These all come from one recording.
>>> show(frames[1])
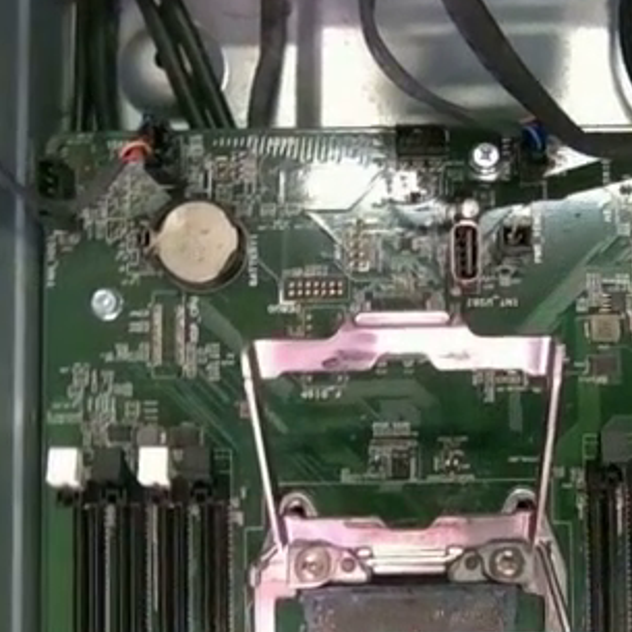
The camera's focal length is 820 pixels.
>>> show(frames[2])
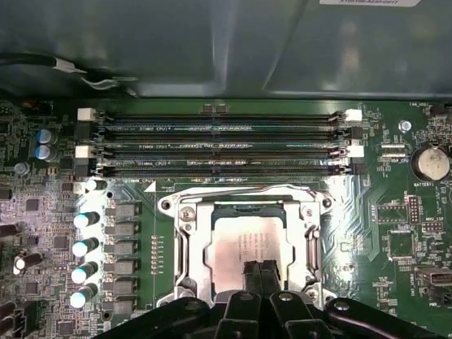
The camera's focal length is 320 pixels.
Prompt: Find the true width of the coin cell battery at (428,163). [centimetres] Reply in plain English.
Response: The true width of the coin cell battery at (428,163) is 2.3 cm.

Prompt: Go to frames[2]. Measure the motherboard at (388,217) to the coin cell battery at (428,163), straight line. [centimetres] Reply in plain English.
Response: A string stretched from the motherboard at (388,217) to the coin cell battery at (428,163) would measure 4.1 cm.

